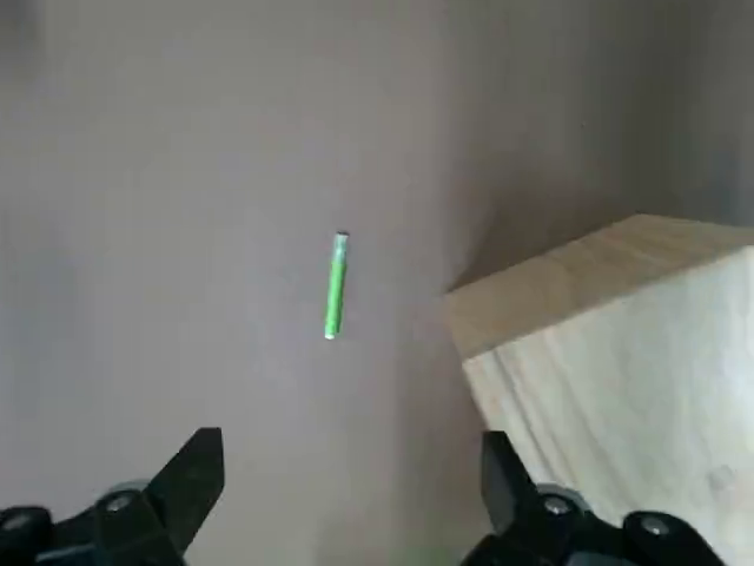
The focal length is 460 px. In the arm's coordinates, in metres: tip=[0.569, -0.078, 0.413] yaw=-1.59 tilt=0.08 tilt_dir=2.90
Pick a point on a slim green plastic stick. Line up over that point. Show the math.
Slim green plastic stick: pixel (333, 313)
Where the gripper would land: (384, 261)
Error right in the image ≈ -0.063 m
Error up in the image ≈ -0.065 m
Image right, in the arm's axes = (cos(yaw), sin(yaw)) = (cos(-1.59), sin(-1.59)) = (-0.019, -1.000)
Image up, in the arm's axes = (-sin(yaw), cos(yaw)) = (1.000, -0.019)
Move = error right × image right + error up × image up = -0.063 × (-0.019, -1.000) + (-0.065) × (1.000, -0.019) = (-0.064, 0.064) m
Target = tip + move = (0.569, -0.078) + (-0.064, 0.064) = (0.505, -0.014) m
Distance to move = √((-0.064)² + 0.064²) = 0.091 m
Lined up to begin with (within 0.02 m)? 0.091 ≥ 0.02, so no
